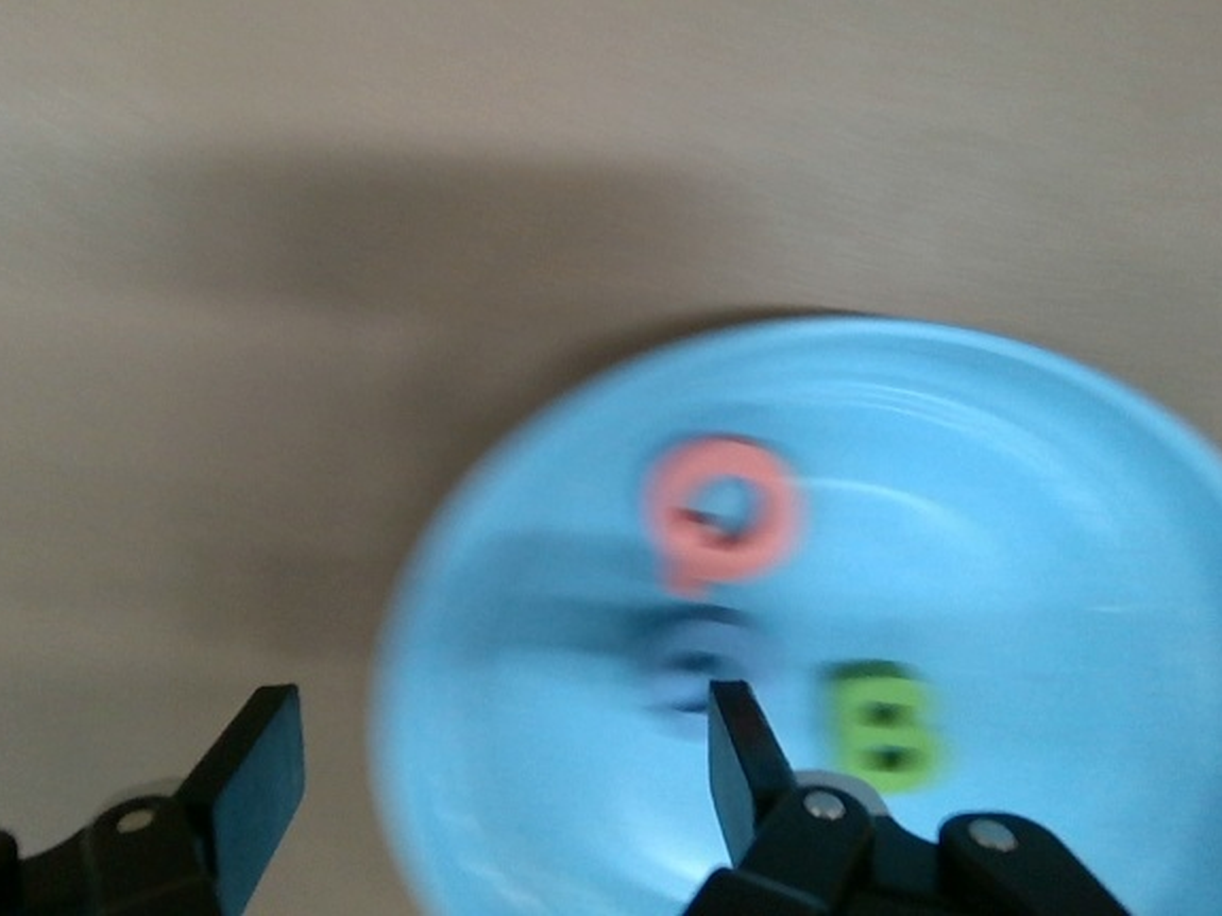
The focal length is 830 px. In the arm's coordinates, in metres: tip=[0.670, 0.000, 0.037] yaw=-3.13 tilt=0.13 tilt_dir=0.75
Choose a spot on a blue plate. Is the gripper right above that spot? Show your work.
Blue plate: pixel (1016, 532)
Going straight down, the gripper lands at: (521, 641)
Offset right in the picture ≈ 0.110 m
Offset up in the picture ≈ 0.028 m
Picture right, in the arm's axes = (cos(yaw), sin(yaw)) = (cos(-3.13), sin(-3.13)) = (-1.000, -0.012)
Picture up, in the arm's axes = (-sin(yaw), cos(yaw)) = (0.012, -1.000)
Move = offset right × picture right + offset up × picture up = 0.110 × (-1.000, -0.012) + 0.028 × (0.012, -1.000) = (-0.110, -0.029) m
New position = tip + move = (0.670, 0.000) + (-0.110, -0.029) = (0.560, -0.029) m
Length of the move = √((-0.110)² + (-0.029)²) = 0.114 m
Lined up (within 0.02 m)? 0.114 ≥ 0.02, so no
